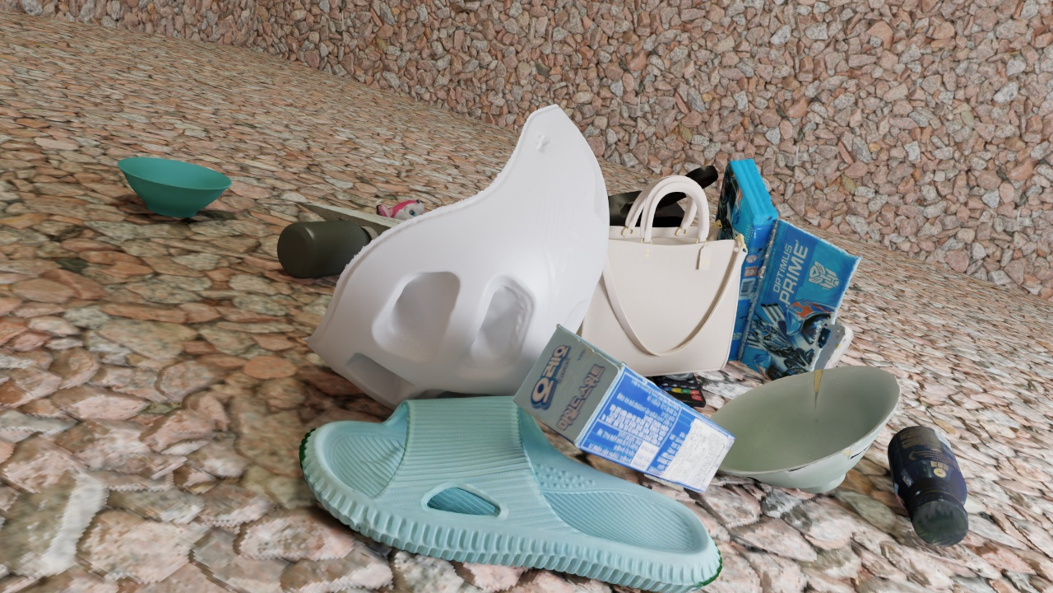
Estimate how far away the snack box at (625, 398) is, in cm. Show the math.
Opposite edges: (533, 364), (714, 476)
Physical size ≈ 14.4 cm
Size in pixels = √((714 - 533)² + (476 - 364)²) = 213 px
Focal length ≈ 750 px
Distance from the camera = focal length × physical size / size in pixels = 750 × 14.4 / 213 = 50.7 cm
